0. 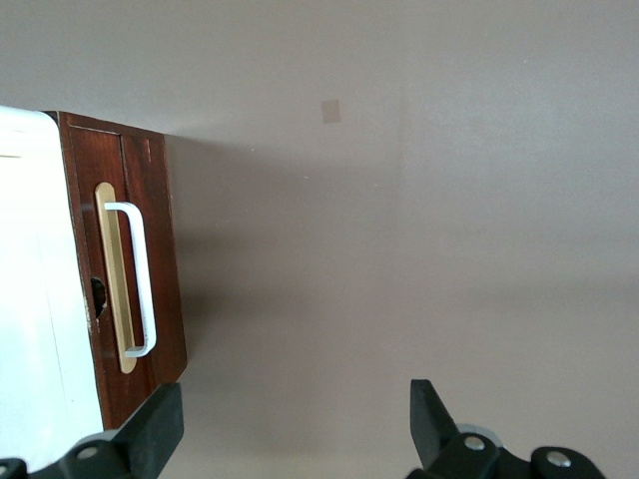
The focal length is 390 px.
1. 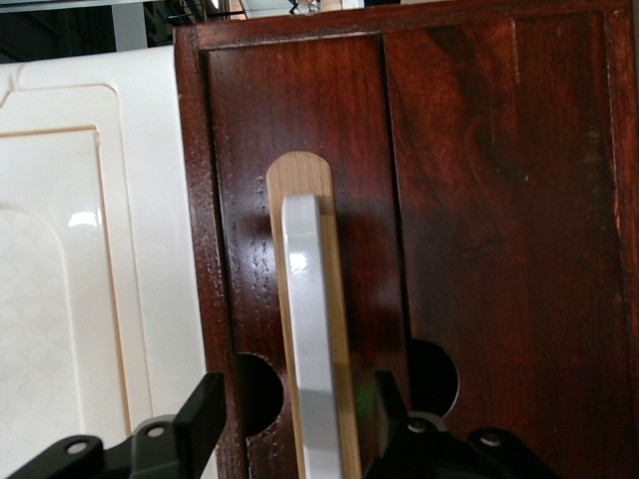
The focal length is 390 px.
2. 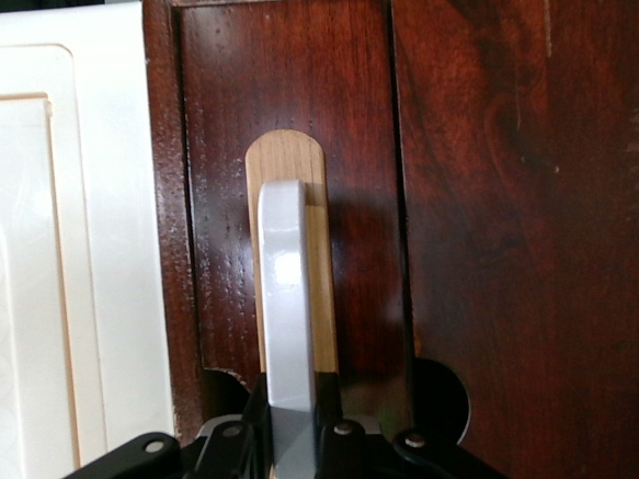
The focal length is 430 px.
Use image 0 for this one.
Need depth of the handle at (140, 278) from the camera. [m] Roughly 0.413 m.
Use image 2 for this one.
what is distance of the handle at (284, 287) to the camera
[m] The camera is 0.135 m from the handle at (284, 287).
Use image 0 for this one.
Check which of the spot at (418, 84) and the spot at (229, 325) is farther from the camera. Probably the spot at (229, 325).
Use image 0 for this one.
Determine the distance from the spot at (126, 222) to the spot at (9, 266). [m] It's about 0.143 m.
